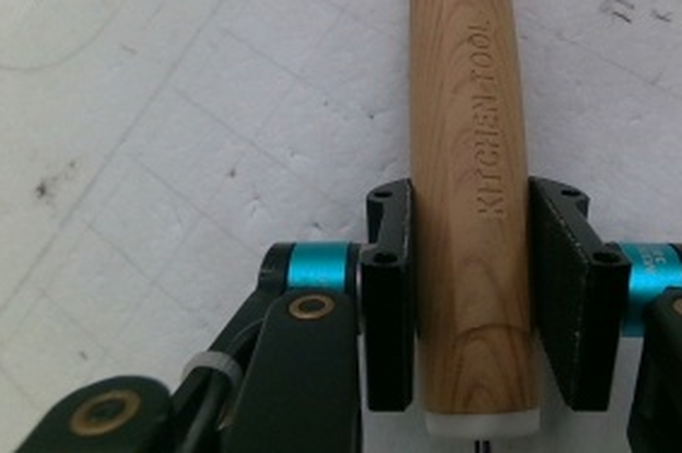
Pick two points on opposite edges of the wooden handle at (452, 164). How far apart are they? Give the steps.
Actual size ≈ 1.9 cm
Endpoints: (412, 166), (523, 161)
Size in the image = sqrt((523 - 412)^2 + (166 - 161)^2) = 111 px
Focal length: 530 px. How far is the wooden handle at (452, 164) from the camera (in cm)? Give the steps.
Depth = focal length * actual size / size in the image = 530 * 1.9 / 111 = 9.1 cm
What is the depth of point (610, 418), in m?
0.100
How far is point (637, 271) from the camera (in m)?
0.073
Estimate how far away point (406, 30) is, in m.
0.123
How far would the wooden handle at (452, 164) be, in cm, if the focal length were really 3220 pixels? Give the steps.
Depth = focal length * actual size / size in the image = 3220 * 1.9 / 111 = 55.1 cm
